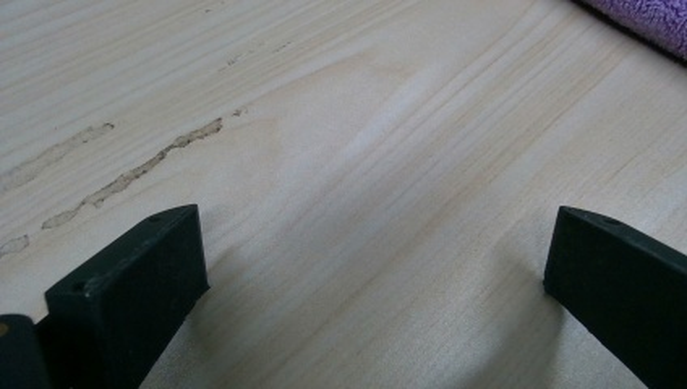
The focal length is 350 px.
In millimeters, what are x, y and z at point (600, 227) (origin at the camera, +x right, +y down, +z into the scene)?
(50, 7, 67)

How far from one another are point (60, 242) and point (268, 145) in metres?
0.067

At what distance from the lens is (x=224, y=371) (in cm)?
8.7

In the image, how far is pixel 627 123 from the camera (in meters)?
0.120

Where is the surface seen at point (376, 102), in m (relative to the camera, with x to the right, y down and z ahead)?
(0.012, -0.032, 0.125)

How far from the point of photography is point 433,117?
122mm

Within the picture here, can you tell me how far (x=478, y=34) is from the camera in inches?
5.53

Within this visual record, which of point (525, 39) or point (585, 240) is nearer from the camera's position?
point (585, 240)

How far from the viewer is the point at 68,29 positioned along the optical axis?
0.142m

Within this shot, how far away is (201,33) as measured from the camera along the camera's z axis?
14.1 centimetres

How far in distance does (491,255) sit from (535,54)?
0.087m

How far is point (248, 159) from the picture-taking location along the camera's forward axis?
0.114 m

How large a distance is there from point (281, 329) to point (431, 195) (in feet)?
0.191

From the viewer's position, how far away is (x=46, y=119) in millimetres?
121

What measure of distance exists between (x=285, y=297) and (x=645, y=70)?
0.506 feet

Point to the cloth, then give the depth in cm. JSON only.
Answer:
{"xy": [647, 20], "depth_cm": 13.1}

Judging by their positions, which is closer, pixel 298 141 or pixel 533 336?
pixel 533 336

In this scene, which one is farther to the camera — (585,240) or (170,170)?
(170,170)
